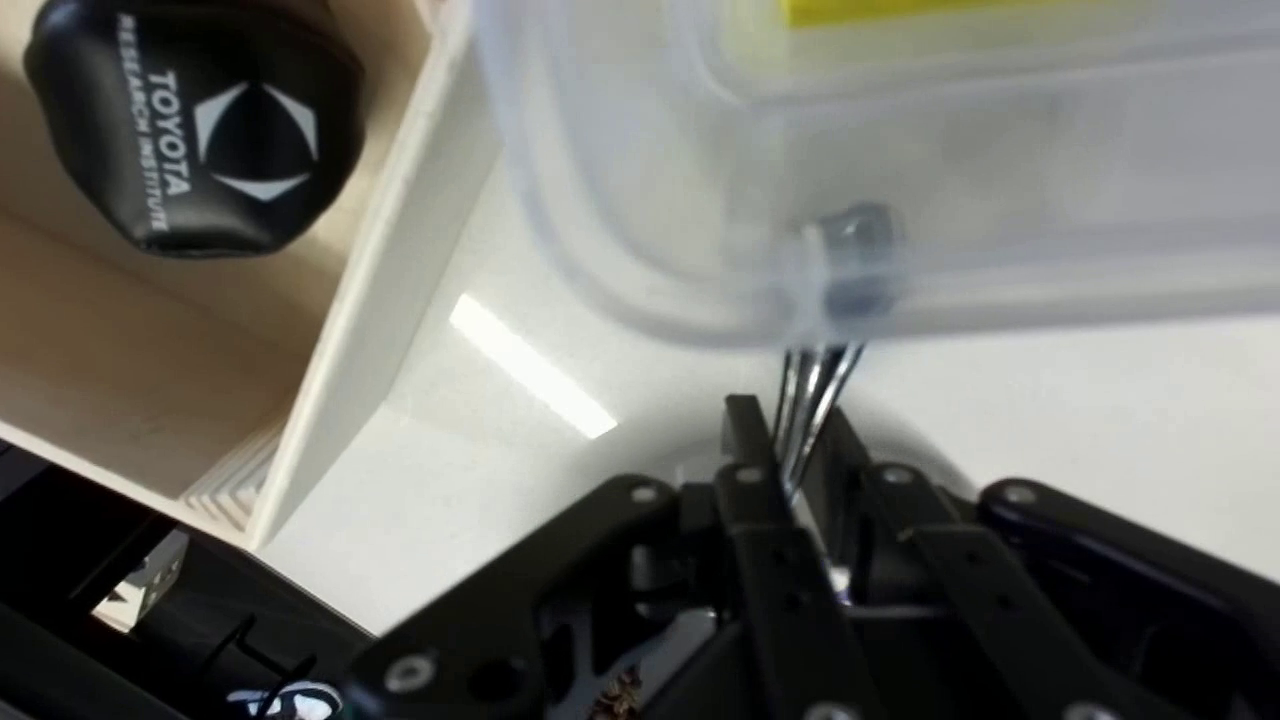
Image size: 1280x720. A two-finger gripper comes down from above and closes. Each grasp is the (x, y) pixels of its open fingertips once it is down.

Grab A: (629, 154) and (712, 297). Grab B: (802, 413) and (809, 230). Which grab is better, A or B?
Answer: B

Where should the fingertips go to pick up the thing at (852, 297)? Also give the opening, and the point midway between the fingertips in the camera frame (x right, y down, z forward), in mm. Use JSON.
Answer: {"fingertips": [[820, 386], [826, 261]], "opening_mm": 34, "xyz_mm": [44, -9, 181]}

